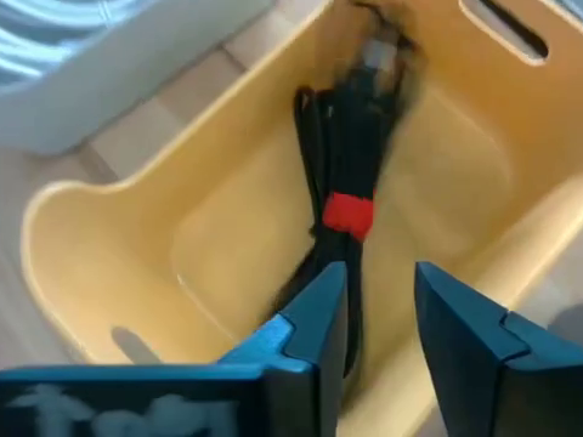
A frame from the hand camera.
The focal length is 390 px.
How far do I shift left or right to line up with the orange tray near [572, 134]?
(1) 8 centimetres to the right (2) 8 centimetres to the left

(1) 8 centimetres to the right

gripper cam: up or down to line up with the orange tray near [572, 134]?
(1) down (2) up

(2) up

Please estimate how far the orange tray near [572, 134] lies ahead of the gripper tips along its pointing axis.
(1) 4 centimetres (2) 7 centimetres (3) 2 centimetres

(2) 7 centimetres

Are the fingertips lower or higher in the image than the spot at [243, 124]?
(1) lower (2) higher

(1) lower

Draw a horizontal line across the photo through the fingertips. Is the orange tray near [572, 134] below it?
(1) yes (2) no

(2) no

